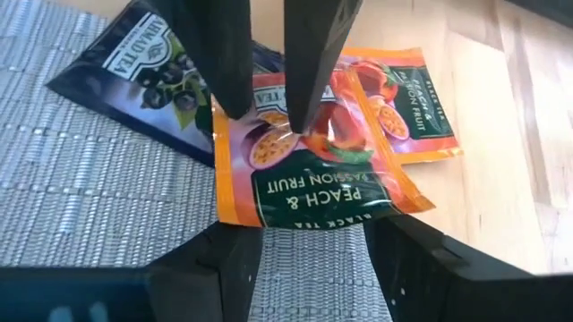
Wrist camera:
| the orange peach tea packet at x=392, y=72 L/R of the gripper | right |
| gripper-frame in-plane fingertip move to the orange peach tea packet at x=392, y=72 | right by 4cm, up by 5cm |
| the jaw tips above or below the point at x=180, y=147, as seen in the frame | below |
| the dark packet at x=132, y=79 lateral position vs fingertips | left by 7cm |
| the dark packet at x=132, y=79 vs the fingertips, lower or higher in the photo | higher |
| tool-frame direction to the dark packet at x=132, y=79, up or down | up |
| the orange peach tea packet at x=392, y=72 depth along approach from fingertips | 6cm |
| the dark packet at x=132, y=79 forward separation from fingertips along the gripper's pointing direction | 2cm |
